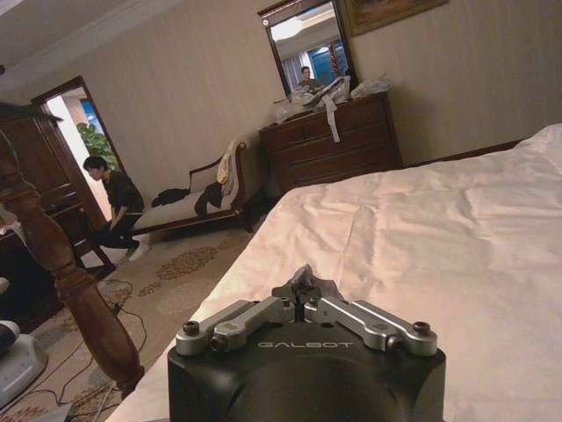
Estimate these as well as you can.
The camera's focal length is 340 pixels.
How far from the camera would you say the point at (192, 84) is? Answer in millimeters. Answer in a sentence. Relative to the camera, the point at (192, 84) sits at a depth of 3797 millimeters.
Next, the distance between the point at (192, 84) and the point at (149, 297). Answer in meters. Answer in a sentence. As the crow flies, the point at (192, 84) to the point at (149, 297) is 2.358 meters.
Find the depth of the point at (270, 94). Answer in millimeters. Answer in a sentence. Along the camera's viewing axis, the point at (270, 94) is 3593 millimeters out.
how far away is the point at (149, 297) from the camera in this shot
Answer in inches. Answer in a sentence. The point at (149, 297) has a depth from the camera of 107.2 inches.
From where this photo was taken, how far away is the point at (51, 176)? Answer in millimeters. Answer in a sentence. The point at (51, 176) has a depth from the camera of 4531 millimeters.
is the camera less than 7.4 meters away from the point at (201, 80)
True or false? True
